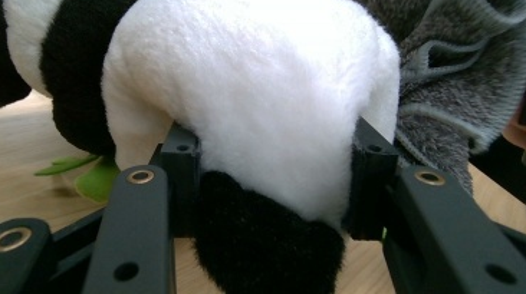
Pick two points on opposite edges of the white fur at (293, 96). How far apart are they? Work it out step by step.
Real size ≈ 9.2 cm
Edges: (111, 44), (394, 126)
Size in pixels = √((394 − 111)² + (126 − 44)²) = 295 px
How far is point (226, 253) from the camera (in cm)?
7.2
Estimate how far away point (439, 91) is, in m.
0.139
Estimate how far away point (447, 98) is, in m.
0.137
